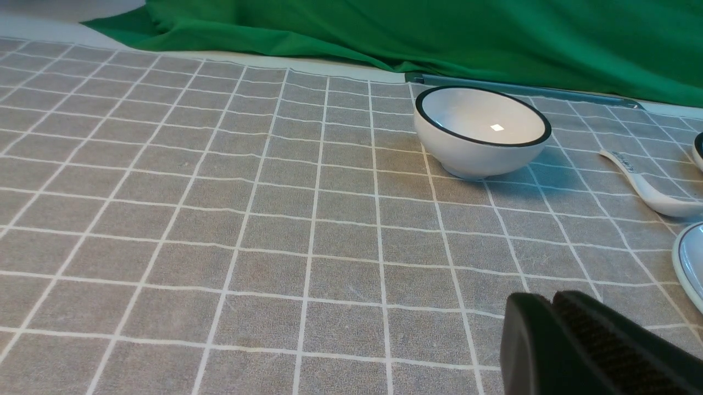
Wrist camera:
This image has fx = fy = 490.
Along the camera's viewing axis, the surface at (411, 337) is 11.2 inches out.
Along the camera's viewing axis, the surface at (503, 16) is 23.4 inches out.
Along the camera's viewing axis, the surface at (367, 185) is 16.0 inches out.
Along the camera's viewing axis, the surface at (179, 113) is 18.4 inches out.
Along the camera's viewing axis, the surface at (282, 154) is 17.0 inches out.
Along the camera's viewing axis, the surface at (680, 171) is 19.4 inches out.
